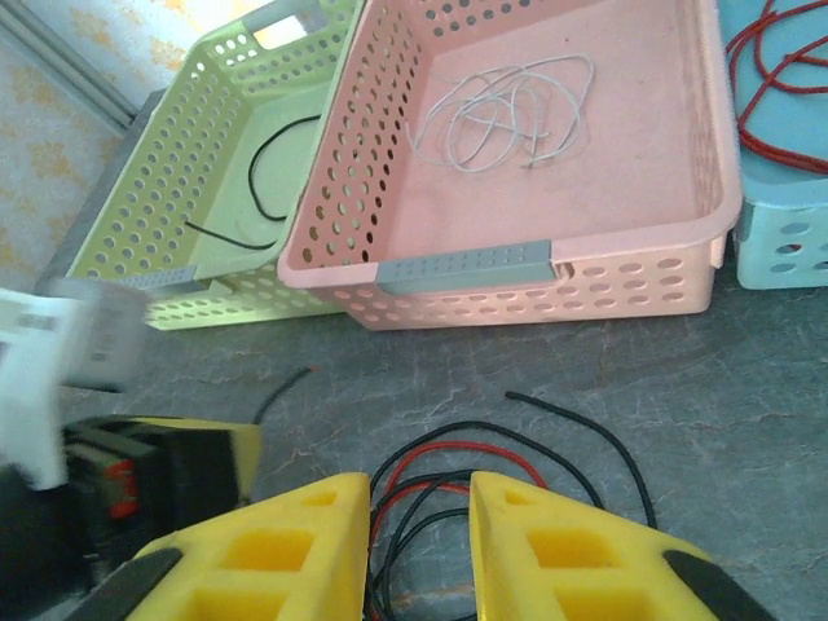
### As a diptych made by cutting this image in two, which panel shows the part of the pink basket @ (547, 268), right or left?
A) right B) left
A) right

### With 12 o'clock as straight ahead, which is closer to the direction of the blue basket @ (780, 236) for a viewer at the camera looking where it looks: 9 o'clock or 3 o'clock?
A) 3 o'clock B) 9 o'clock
A) 3 o'clock

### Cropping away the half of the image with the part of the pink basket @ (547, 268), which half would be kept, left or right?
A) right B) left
B) left

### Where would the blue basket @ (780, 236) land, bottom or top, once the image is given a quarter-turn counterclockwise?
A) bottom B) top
B) top

